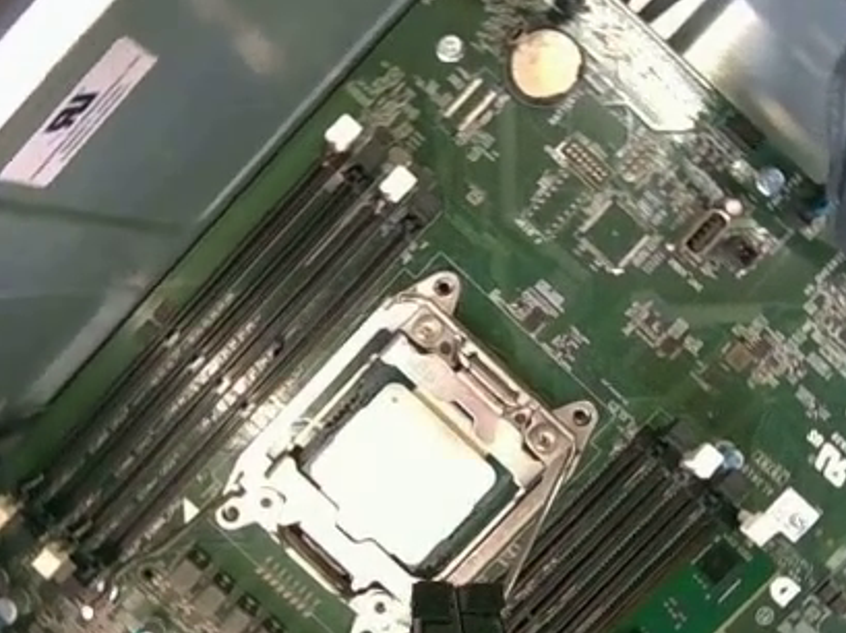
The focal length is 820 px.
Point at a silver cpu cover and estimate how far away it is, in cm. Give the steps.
Position in the image: (412, 460)
Opposite edges: (307, 570), (501, 366)
Span in the image = sqrt((501 - 307)^2 + (570 - 366)^2) = 282 px
Real span: about 8.3 cm
Depth = focal length * real span / span in the image = 820 * 8.3 / 282 = 24.1 cm
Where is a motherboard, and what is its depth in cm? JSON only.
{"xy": [526, 325], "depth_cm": 24.3}
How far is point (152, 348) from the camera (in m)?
0.24
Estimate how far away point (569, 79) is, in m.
0.23
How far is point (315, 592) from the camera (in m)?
0.25
